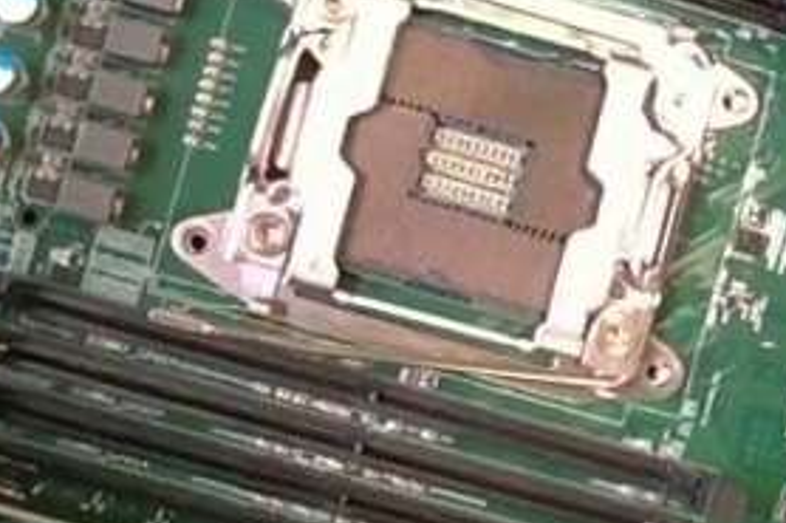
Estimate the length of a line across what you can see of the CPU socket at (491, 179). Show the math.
Physical size ≈ 8.5 cm
Edge pixels: (260, 116), (677, 231)
Apparent size = √((677 - 260)² + (231 - 116)²) = 433 px
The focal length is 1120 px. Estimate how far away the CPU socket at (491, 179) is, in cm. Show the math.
Depth = focal length · physical size / apparent size = 1120 · 8.5 / 433 = 22.0 cm
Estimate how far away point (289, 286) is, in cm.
21.7
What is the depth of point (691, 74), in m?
0.221
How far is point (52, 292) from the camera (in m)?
0.212
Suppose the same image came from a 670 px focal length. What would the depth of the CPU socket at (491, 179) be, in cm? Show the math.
Depth = focal length · physical size / apparent size = 670 · 8.5 / 433 = 13.2 cm
